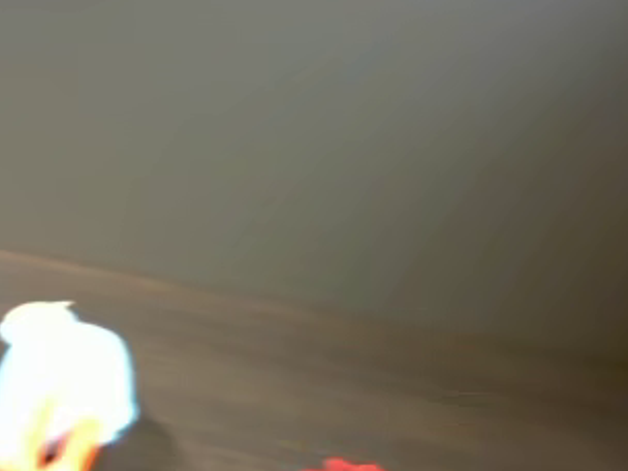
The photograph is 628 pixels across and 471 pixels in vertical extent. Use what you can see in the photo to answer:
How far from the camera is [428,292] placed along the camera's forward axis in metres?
0.653

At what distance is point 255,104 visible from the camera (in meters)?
0.572

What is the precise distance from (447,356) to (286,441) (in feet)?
0.752

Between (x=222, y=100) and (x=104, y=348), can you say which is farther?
(x=222, y=100)

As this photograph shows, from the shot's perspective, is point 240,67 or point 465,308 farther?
point 465,308

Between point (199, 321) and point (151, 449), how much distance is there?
0.593ft

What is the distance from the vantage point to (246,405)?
0.462m

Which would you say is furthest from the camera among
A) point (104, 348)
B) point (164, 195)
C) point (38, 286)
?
point (164, 195)

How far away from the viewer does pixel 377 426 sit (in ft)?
1.587

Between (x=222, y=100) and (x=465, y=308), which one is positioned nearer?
(x=222, y=100)

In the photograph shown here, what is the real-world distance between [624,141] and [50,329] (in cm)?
50.0

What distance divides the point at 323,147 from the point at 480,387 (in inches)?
9.50

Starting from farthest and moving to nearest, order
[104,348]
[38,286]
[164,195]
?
[164,195]
[38,286]
[104,348]

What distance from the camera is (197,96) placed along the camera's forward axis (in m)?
0.563

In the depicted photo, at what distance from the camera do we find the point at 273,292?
0.635 meters

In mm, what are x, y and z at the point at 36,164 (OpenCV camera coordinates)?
(-245, -64, 567)

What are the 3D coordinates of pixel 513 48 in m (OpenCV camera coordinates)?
(0.156, -0.149, 0.581)

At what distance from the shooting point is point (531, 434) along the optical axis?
53.1 cm

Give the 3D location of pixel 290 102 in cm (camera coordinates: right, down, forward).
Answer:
(-2.2, -11.1, 57.5)

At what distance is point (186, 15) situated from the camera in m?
0.540

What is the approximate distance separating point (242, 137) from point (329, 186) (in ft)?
0.290

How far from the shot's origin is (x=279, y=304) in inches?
25.00

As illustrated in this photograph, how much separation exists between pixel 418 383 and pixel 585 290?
0.210 m
